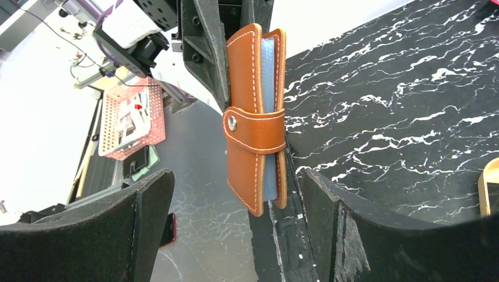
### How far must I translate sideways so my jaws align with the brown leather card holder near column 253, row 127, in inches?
right: 0.4 in

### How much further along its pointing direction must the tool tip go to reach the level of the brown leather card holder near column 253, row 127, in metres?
0.012 m

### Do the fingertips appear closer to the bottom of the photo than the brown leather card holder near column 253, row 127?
yes

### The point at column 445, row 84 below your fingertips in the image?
no

